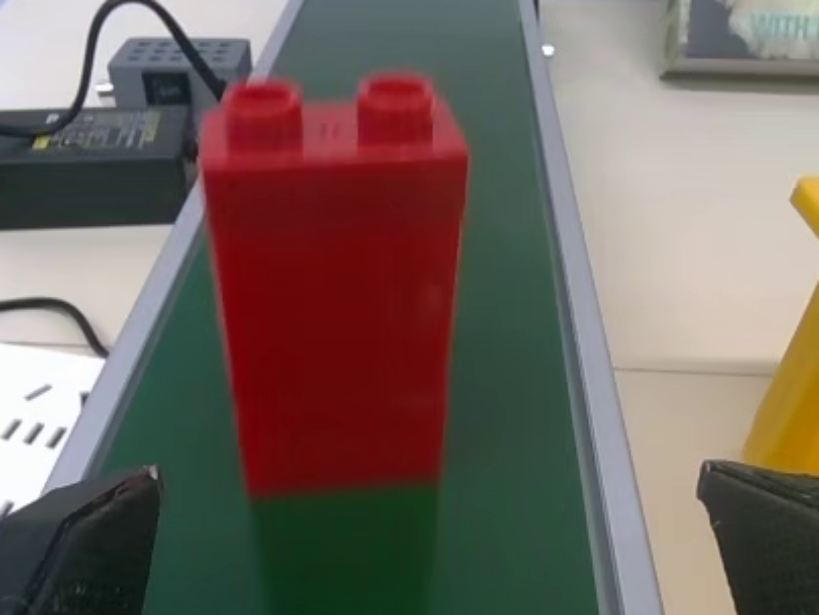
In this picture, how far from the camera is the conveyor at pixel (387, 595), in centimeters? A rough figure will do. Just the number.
11
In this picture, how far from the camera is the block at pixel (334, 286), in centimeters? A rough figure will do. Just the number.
10
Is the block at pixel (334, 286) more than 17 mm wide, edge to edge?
yes
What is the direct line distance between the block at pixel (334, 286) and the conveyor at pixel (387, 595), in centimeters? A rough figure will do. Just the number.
4
